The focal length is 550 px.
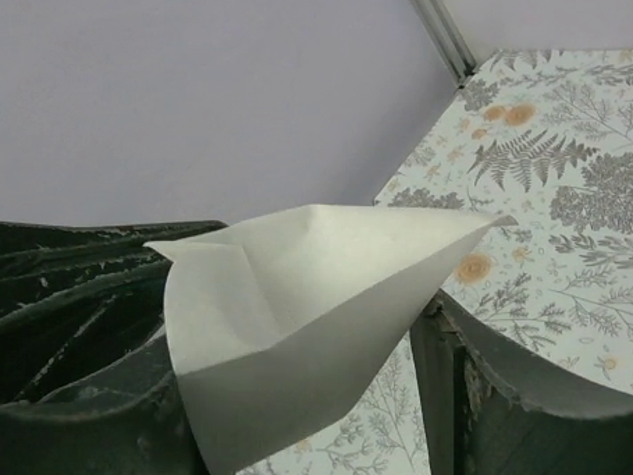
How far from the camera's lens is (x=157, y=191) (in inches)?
26.27

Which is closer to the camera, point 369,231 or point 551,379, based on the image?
point 551,379

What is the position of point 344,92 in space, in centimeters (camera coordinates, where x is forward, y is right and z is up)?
(77.3, 4.0, 20.7)

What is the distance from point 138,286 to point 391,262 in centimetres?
7.0

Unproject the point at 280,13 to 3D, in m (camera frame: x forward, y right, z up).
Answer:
(0.691, -0.046, 0.286)

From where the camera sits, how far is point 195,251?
13.3cm

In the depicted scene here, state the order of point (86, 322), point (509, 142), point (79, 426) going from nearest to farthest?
point (79, 426)
point (86, 322)
point (509, 142)

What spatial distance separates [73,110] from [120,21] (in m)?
0.11

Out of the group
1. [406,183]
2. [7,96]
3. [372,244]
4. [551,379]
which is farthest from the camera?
[406,183]

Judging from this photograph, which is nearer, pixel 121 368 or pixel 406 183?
pixel 121 368

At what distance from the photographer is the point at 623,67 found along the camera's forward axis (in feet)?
2.07

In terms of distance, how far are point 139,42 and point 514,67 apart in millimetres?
503

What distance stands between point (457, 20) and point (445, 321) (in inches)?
31.86

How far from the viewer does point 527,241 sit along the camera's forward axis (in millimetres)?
562

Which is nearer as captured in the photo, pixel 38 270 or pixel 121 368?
pixel 121 368

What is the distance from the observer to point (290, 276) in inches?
4.98

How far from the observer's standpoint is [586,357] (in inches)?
17.80

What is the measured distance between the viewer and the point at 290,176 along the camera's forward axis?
2.500 feet

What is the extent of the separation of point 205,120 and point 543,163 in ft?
1.34

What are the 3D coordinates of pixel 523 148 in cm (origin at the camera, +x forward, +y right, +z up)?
(65.0, 25.2, 10.8)

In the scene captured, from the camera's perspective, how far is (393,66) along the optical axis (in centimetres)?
80.6

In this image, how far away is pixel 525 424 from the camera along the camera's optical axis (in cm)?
6.1

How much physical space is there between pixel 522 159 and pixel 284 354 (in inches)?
23.56
